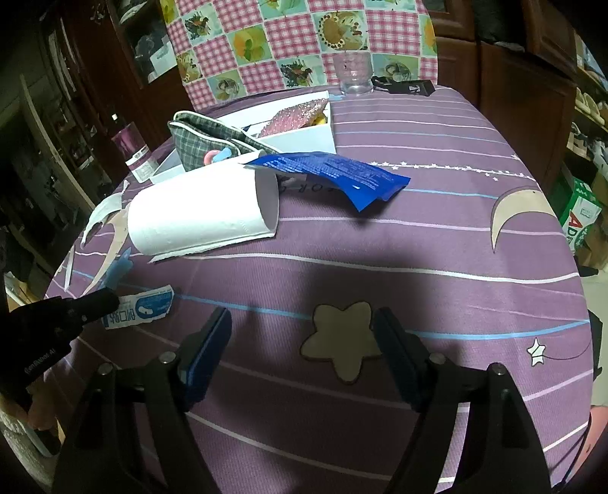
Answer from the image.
measured depth of the spot at x=252, y=291: 16 cm
measured depth of the spot at x=326, y=135: 23 cm
measured depth of the spot at x=311, y=269: 16 cm
measured depth of the spot at x=102, y=220: 33 cm
measured depth of the spot at x=309, y=248: 18 cm
measured depth of the spot at x=489, y=353: 9 cm
Euclidean distance the spot at x=326, y=135 to the spot at x=102, y=220: 43 cm
